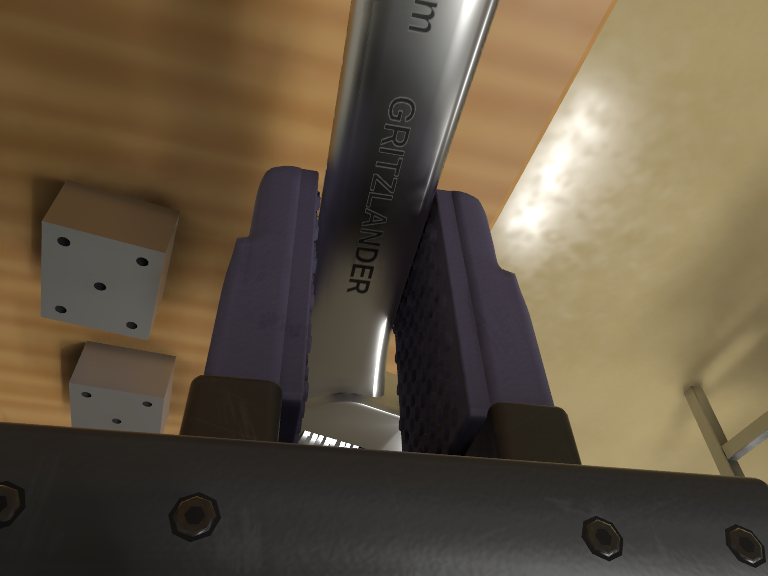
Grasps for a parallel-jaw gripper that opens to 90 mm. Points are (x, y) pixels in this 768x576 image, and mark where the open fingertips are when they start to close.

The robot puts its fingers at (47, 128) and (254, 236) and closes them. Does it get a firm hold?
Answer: No

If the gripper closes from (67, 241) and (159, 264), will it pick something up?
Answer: No

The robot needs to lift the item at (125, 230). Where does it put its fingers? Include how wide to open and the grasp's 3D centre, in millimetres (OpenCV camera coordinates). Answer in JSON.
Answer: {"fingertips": [[25, 231], [197, 274]], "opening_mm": 63, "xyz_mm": [-105, -13, 237]}

